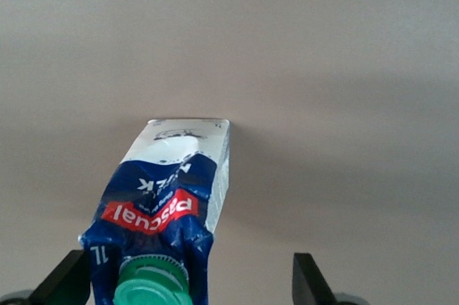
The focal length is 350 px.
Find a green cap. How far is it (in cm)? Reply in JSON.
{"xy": [153, 298], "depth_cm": 13.8}
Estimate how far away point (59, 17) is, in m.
0.294
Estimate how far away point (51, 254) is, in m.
0.371
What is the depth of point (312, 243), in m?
0.347
